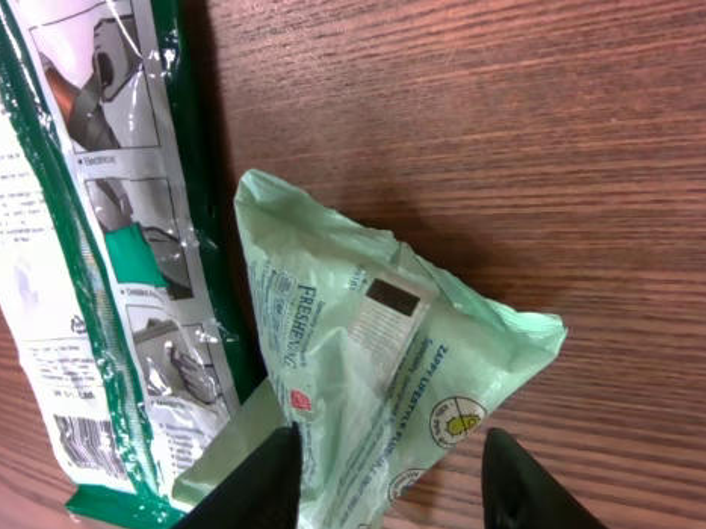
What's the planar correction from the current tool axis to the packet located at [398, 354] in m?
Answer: Right: 0.002 metres; up: 0.013 metres.
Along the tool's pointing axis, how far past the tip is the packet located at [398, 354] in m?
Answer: 0.014 metres.
